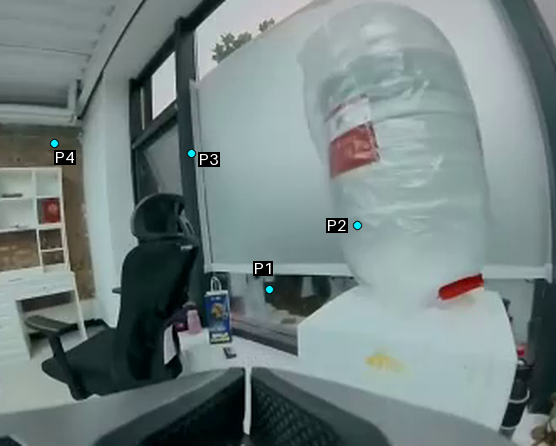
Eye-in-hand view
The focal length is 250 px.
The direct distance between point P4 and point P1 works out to 295 cm.
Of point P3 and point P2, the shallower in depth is point P2.
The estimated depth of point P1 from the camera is 140 cm.
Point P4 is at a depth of 221 cm.
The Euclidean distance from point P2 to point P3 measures 143 cm.
